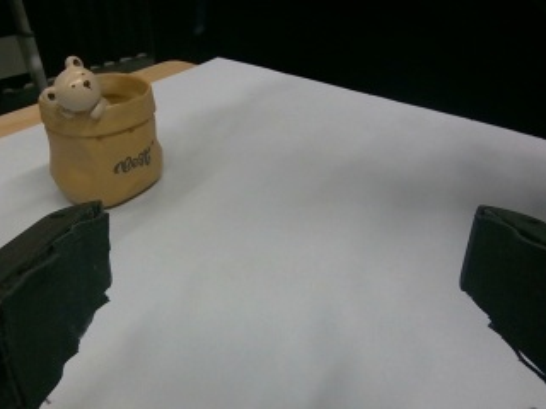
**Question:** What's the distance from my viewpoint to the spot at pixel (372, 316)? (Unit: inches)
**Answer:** It's 8.6 in away.

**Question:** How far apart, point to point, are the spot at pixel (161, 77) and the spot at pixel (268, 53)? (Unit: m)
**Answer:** roughly 0.363 m

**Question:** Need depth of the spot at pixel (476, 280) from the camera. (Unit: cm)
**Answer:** 8.7 cm.

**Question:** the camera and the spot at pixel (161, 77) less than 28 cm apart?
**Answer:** No

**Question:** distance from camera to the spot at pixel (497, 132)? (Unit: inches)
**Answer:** 17.3 in or so.

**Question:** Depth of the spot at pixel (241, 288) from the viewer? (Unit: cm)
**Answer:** 22.7 cm from the camera.

